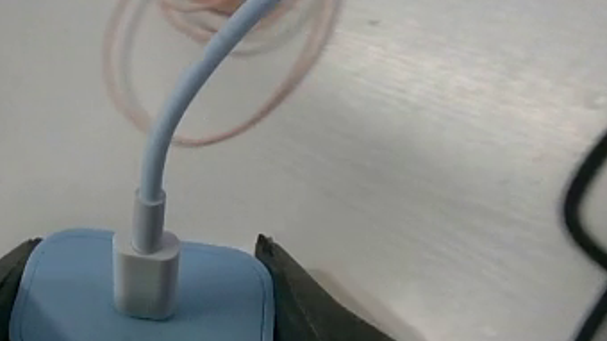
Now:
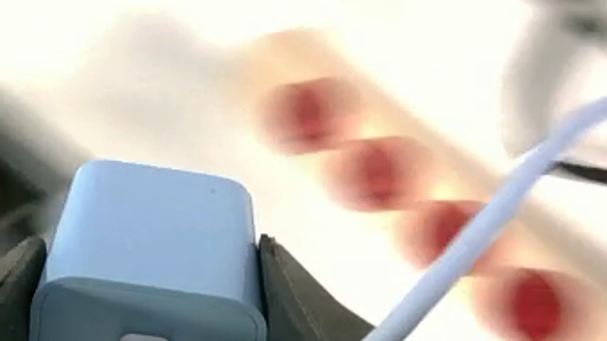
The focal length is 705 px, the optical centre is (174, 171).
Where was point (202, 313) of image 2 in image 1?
moved
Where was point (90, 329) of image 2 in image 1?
moved
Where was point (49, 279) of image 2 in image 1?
moved
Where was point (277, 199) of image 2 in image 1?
out of view
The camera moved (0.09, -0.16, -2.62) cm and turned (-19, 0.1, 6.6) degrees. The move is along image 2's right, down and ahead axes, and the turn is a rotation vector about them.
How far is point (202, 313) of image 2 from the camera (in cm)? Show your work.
In image 1: it moved, so can't triangulate
Depth by eye ≈ 12.3 cm
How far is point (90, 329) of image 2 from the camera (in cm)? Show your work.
In image 1: it moved, so can't triangulate
Depth by eye ≈ 12.6 cm
